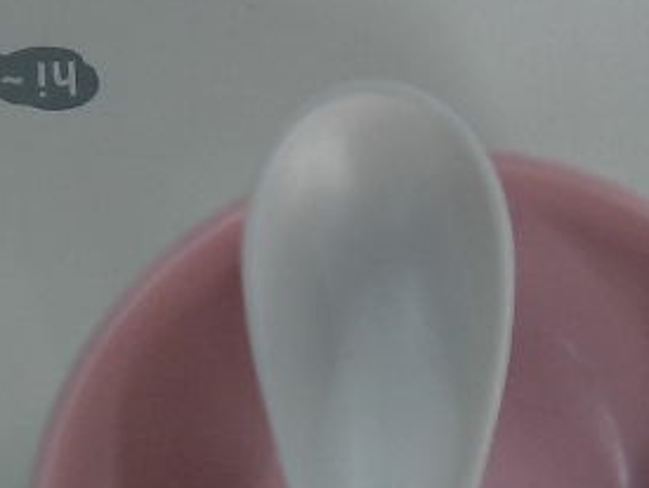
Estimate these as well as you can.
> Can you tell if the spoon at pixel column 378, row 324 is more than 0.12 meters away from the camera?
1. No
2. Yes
2
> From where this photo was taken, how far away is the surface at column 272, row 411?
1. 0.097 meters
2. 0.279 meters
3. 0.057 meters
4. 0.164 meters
4
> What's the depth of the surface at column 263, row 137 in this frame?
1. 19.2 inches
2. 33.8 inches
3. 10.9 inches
3
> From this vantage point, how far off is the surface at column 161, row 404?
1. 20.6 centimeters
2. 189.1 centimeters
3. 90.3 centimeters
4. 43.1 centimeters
1
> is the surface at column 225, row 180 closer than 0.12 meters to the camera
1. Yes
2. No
2
